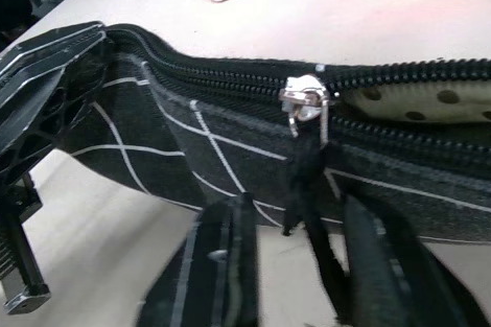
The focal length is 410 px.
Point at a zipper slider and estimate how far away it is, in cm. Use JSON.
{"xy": [305, 95], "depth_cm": 8.7}
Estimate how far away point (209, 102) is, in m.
0.11
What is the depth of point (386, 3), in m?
0.29
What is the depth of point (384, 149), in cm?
8.7
